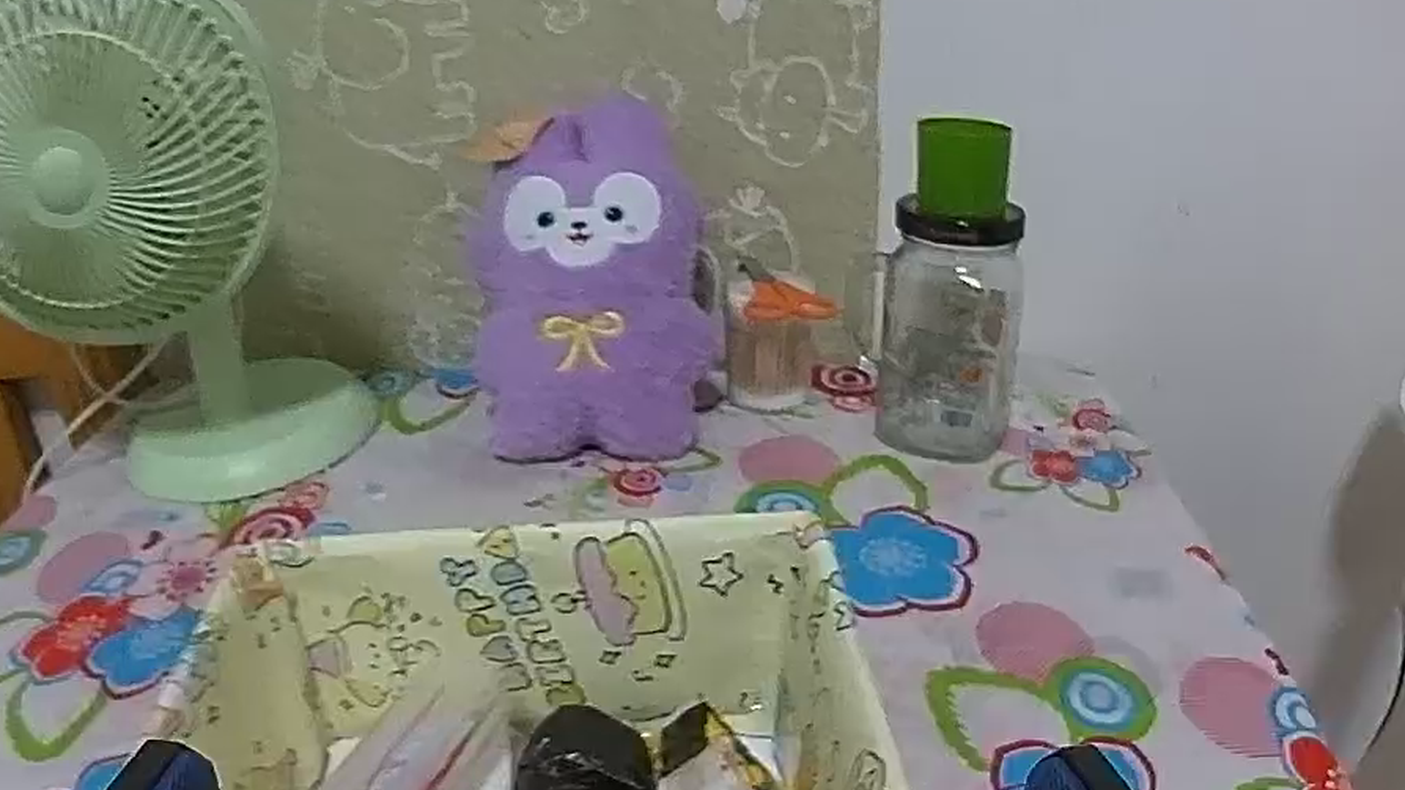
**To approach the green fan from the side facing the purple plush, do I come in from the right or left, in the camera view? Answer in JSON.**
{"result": "right"}

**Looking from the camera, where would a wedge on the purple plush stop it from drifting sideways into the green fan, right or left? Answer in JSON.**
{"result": "left"}

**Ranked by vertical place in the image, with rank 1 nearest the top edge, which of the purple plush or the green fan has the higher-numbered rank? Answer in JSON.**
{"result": "the purple plush"}

